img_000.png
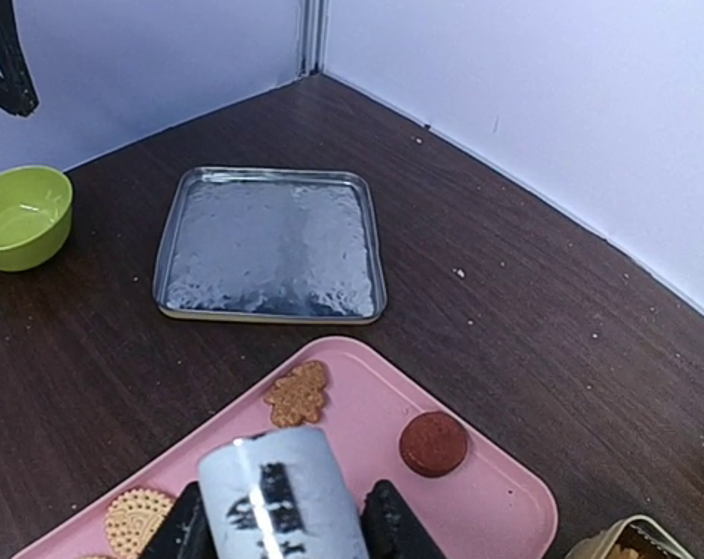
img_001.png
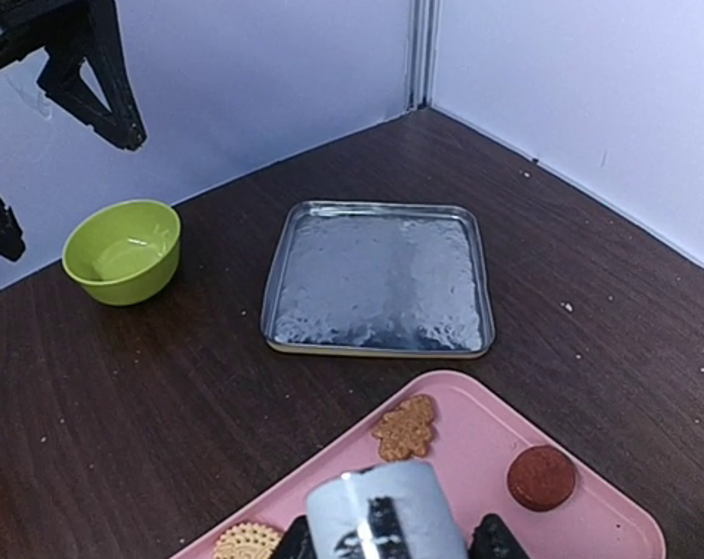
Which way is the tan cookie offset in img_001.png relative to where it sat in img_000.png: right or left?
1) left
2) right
2
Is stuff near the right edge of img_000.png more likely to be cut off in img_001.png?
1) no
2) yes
2
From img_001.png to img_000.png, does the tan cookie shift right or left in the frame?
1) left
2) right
1
